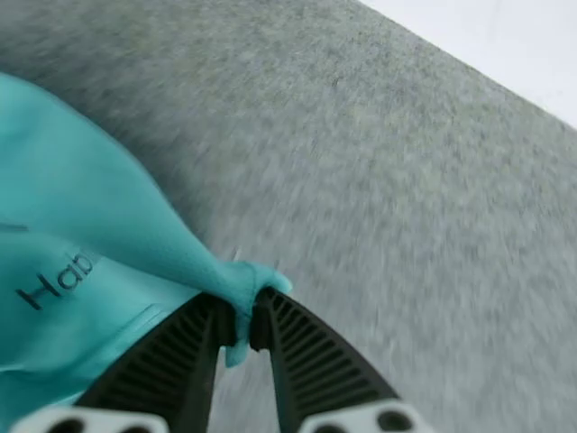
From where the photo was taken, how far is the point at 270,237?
11.54 inches

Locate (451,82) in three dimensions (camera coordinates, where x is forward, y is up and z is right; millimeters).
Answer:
(366, 115, 150)

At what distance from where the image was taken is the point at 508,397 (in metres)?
0.290

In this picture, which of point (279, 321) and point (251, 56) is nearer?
point (279, 321)

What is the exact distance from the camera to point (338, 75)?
13.78 inches

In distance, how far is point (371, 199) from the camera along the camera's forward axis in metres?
0.318

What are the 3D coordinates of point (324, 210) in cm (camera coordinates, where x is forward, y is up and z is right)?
(30.8, 0.1, 3.1)

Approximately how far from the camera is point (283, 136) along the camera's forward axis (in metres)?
0.321

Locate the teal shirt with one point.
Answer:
[80, 270]

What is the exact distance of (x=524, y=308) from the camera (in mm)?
314

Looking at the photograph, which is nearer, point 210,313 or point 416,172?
point 210,313

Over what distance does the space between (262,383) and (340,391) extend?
19.3cm

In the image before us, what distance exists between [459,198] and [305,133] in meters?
0.136

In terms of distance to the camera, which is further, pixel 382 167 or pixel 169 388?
pixel 382 167

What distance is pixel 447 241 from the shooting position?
319mm

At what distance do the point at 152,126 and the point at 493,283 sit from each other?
0.932 feet

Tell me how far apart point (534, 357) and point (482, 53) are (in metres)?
0.257

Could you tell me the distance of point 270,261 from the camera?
0.944ft
